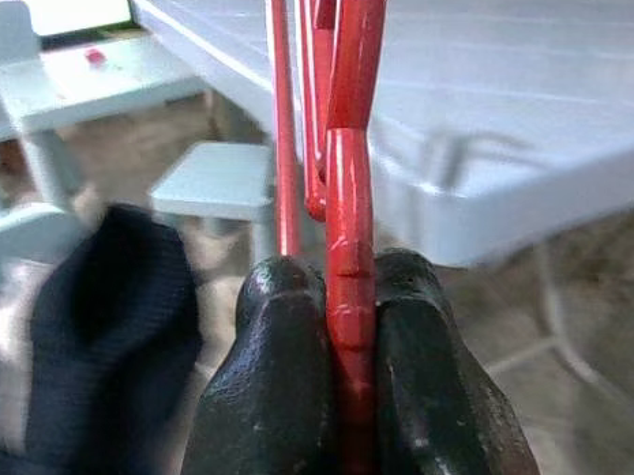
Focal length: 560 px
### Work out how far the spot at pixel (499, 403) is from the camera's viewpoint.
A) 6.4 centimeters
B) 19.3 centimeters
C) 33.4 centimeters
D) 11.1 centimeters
A

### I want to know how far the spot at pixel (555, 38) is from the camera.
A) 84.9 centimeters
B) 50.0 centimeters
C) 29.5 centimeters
B

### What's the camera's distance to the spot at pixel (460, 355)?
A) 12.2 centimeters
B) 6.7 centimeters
B

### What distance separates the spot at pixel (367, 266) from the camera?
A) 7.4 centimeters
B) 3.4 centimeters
A

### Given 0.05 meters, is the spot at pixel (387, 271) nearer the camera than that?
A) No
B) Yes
A

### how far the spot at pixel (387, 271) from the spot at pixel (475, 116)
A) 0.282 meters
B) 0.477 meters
A

